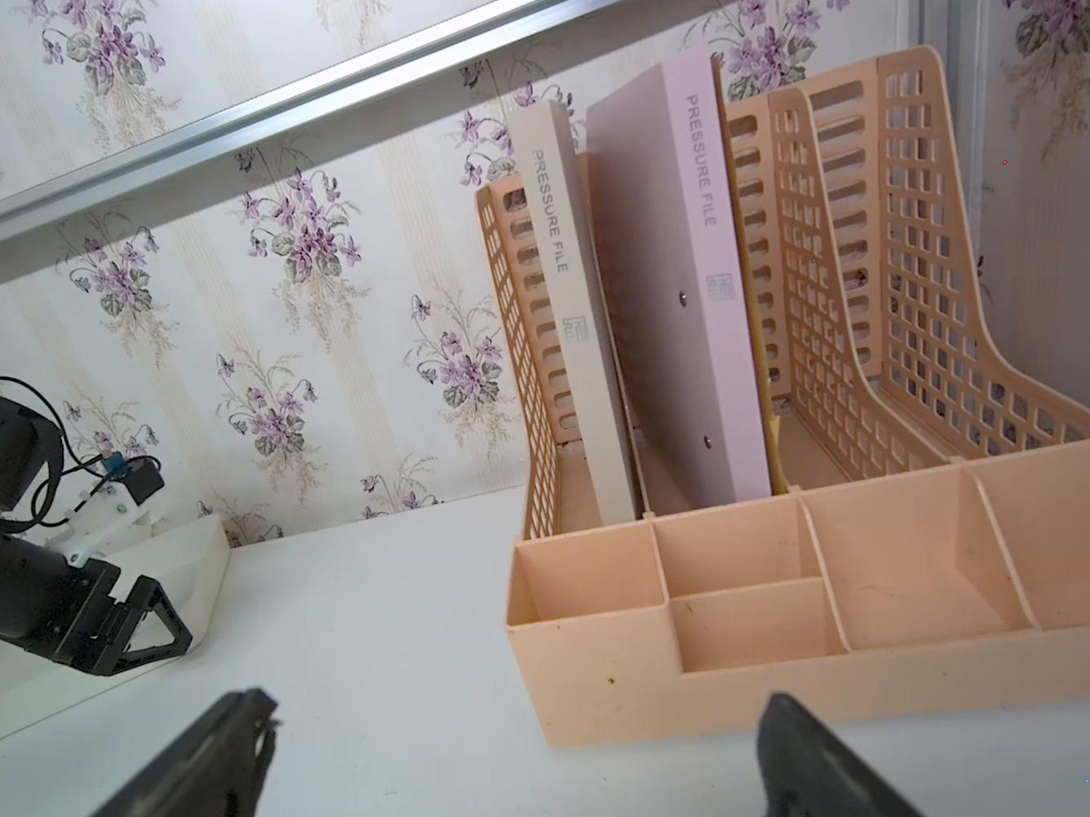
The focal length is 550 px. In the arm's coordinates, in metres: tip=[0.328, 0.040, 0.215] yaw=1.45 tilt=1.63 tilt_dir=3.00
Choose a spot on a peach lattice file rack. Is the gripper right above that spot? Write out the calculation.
Peach lattice file rack: pixel (992, 553)
Going straight down, the gripper lands: below the picture
Offset right in the picture ≈ 0.209 m
Offset up in the picture ≈ 0.154 m
Picture right, in the arm's axes = (cos(yaw), sin(yaw)) = (cos(1.45), sin(1.45)) = (0.121, 0.993)
Picture up, in the arm's axes = (-sin(yaw), cos(yaw)) = (-0.993, 0.121)
Move = offset right × picture right + offset up × picture up = 0.209 × (0.121, 0.993) + 0.154 × (-0.993, 0.121) = (-0.128, 0.226) m
Target = tip + move = (0.328, 0.040) + (-0.128, 0.226) = (0.200, 0.266) m
Length of the move = √((-0.128)² + 0.226²) = 0.260 m
Lined up (within 0.02 m)? 0.260 ≥ 0.02, so no
